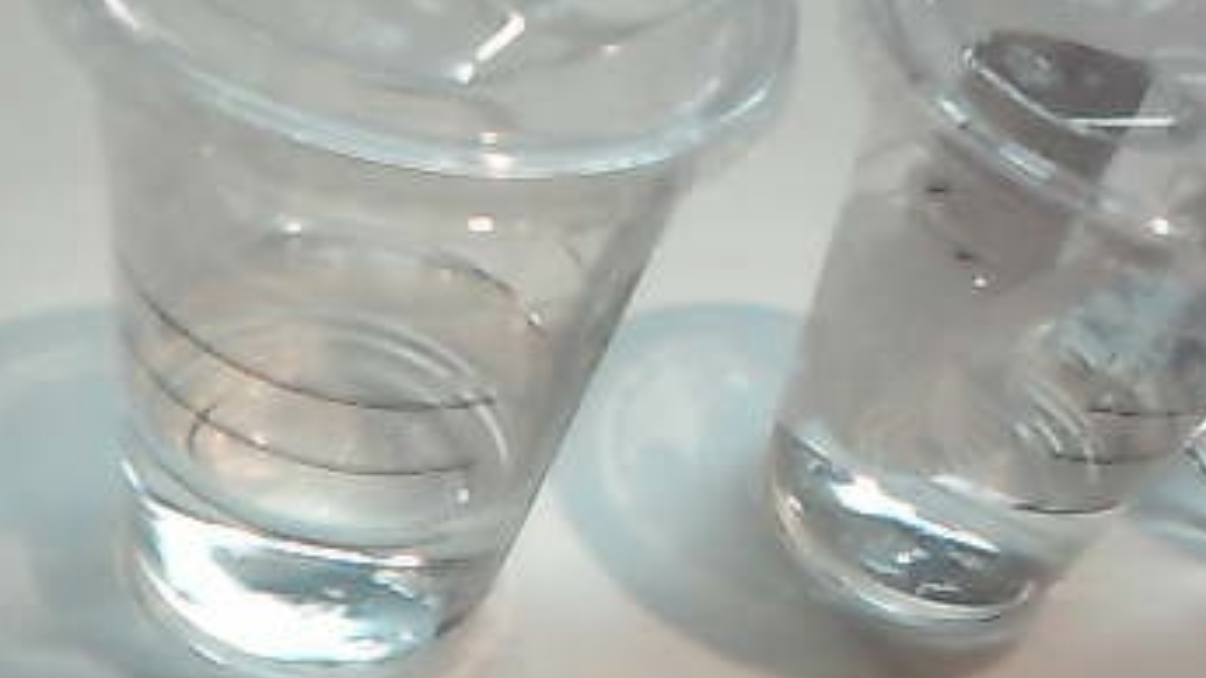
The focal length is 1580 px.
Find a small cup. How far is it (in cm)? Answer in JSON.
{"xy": [417, 33], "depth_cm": 18.7}
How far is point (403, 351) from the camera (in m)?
0.202
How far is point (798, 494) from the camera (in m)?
0.299
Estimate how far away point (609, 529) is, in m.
0.302
